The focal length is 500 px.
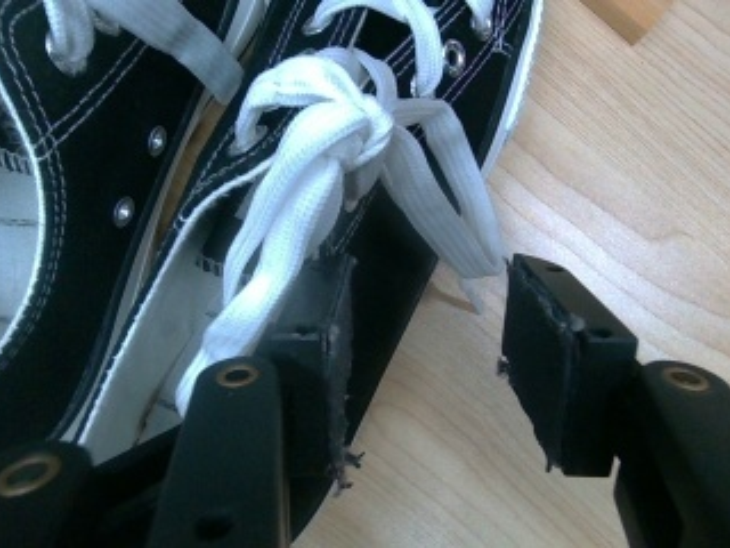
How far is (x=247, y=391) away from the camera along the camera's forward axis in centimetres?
6.7

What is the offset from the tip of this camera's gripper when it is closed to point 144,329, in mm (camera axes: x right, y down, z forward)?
(-64, 7, 5)

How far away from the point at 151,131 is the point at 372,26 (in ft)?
0.213

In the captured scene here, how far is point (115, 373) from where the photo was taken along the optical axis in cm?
11.8

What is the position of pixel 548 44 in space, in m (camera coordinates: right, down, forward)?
(0.074, -0.093, 0.197)

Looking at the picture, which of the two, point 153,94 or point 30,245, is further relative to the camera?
point 30,245

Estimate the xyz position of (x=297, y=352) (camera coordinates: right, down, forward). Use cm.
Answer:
(-1.0, 1.2, 7.3)

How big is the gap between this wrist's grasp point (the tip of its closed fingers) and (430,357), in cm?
7.2

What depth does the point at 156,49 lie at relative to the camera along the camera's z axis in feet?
0.415

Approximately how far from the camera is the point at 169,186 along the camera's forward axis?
0.497ft

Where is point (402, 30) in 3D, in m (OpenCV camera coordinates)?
(0.010, -0.065, 0.132)

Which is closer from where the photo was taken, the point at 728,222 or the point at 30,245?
the point at 30,245

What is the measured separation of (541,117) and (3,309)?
20.1cm

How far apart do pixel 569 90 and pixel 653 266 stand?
77 mm

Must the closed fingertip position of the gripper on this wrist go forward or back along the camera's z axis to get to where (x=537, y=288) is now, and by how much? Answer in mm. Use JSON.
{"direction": "back", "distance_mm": 23}

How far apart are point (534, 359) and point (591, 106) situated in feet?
0.492

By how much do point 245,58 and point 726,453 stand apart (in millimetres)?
150

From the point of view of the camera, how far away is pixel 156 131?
135 millimetres

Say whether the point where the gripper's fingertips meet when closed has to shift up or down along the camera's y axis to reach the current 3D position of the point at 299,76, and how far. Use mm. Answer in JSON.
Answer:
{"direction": "up", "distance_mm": 44}

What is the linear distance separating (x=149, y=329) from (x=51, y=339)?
0.023 m

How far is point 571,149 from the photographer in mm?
193

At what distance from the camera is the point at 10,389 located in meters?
0.110

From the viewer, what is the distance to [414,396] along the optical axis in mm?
177

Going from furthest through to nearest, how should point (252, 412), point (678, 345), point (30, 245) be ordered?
point (678, 345) > point (30, 245) > point (252, 412)

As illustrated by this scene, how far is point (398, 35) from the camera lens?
5.20 inches

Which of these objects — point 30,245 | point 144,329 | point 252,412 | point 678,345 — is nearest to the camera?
point 252,412
